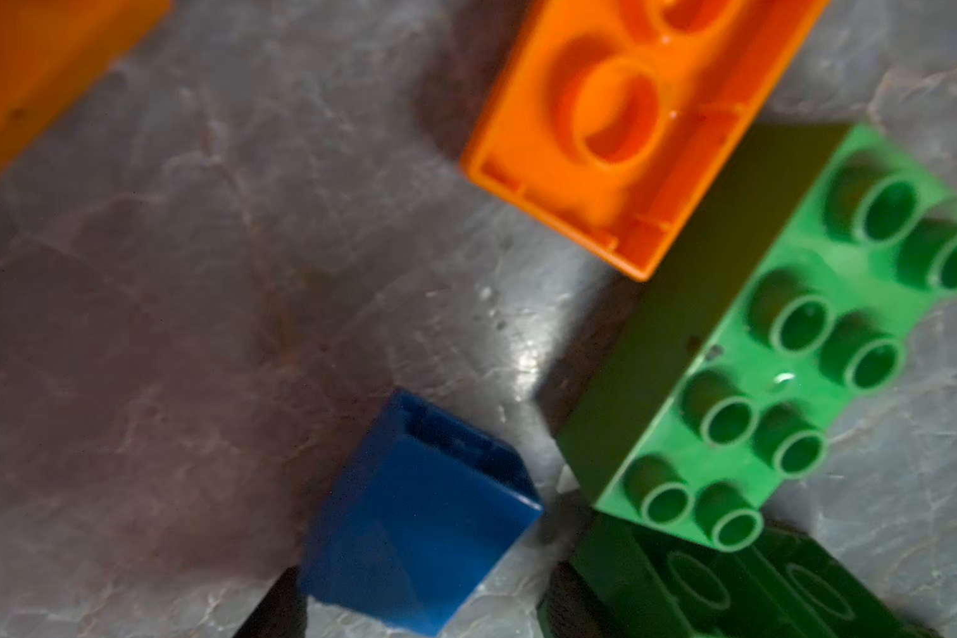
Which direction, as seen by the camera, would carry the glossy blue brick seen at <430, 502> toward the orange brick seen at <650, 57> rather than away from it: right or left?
right
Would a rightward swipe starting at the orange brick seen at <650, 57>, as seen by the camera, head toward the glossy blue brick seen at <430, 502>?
no
